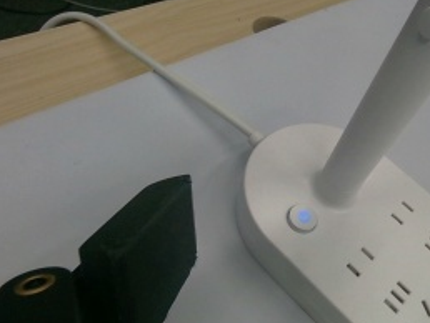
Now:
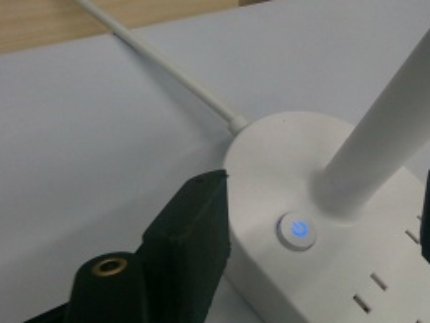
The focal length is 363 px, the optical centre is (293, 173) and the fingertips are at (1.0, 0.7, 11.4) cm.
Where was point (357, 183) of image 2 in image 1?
[345, 179]
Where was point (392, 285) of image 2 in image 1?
[378, 256]
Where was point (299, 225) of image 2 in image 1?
[304, 214]
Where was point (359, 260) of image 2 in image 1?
[352, 238]
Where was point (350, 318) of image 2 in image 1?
[344, 281]
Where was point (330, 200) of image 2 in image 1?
[328, 192]
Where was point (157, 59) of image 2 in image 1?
[189, 90]
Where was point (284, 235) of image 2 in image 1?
[292, 222]
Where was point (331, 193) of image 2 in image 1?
[327, 187]
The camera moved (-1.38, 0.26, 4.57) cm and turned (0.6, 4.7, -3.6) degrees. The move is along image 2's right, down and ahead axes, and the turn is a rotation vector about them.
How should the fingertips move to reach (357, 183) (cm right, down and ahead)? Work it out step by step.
Match in image 1: (345, 179)
Lens distortion: small
With the camera's turn undone = (345, 179) rotated by (-0.6, -4.7, 3.6) degrees = (314, 185)
Shift in x = 314 − 357 = -43 px
Pixels from centre = 314 − 293 = 21 px
Depth = (focal length × move right − pixels from centre × move ahead) ÷ shift = (363 × (-1.38) − 21 × 4.57) ÷ (-43) = (-500.94 − 95.97) ÷ (-43) = -596.91 ÷ (-43) = 13.9 cm
Right of the camera = (x − centre x) × depth ÷ focal length = (357 − 293) × 13.9 ÷ 363 = 2.5 cm
Down from the camera = (y − centre y) × depth ÷ focal length = (183 − 173) × 13.9 ÷ 363 = 0.4 cm
Offset = (right, down, depth) − fingertips = (2.5, 0.4, 13.9) − (1.0, 0.7, 11.4) = (1.5, -0.3, 2.5) cm
Between the fingers? no
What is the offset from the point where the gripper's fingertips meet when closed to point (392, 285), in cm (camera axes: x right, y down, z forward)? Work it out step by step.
Match in image 1: (378, 256)
Lens distortion: small
With the camera's turn undone = (378, 256) rotated by (-0.6, -4.7, 3.6) degrees = (342, 263)
Shift in x = 342 − 392 = -50 px
Pixels from centre = 342 − 293 = 49 px
Depth = (focal length × move right − pixels from centre × move ahead) ÷ shift = (363 × (-1.38) − 49 × 4.57) ÷ (-50) = (-500.94 − 223.93) ÷ (-50) = -724.87 ÷ (-50) = 14.5 cm
Right of the camera = (x − centre x) × depth ÷ focal length = (392 − 293) × 14.5 ÷ 363 = 4.0 cm
Down from the camera = (y − centre y) × depth ÷ focal length = (285 − 173) × 14.5 ÷ 363 = 4.5 cm
Offset = (right, down, depth) − fingertips = (4.0, 4.5, 14.5) − (1.0, 0.7, 11.4) = (3.0, 3.8, 3.1) cm
Between the fingers? no
